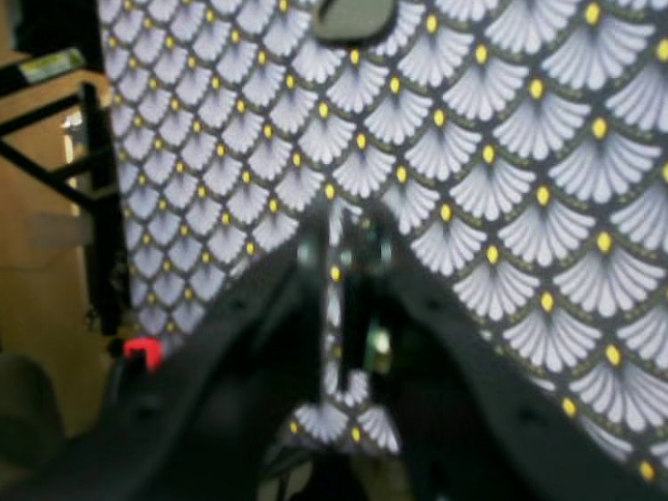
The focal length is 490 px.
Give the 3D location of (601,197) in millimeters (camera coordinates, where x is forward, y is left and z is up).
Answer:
(170, -94, 19)

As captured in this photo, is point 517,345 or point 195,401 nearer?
point 195,401

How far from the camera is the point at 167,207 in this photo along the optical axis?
32.2 cm

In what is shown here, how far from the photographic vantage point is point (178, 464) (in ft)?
0.197

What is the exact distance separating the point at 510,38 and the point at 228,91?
0.520ft

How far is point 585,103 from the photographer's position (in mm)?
174

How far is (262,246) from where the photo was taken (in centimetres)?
26.7

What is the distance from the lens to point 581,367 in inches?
6.88

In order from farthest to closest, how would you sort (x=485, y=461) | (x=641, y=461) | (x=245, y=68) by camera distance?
(x=245, y=68), (x=641, y=461), (x=485, y=461)

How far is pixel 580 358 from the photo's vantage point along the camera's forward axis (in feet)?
0.575

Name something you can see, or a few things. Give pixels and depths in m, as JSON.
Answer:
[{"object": "scallop-patterned cloth", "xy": [652, 158], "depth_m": 0.161}]

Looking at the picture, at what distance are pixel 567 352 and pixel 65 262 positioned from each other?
7.084 feet

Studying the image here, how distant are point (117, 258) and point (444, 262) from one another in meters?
1.098

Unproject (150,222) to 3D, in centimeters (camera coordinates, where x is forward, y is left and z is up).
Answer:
(33.4, 12.6, 1.9)

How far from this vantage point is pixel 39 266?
215.6 centimetres

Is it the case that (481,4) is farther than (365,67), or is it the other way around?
(365,67)

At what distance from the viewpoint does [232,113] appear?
28.2 cm

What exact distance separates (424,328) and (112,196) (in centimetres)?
121.0
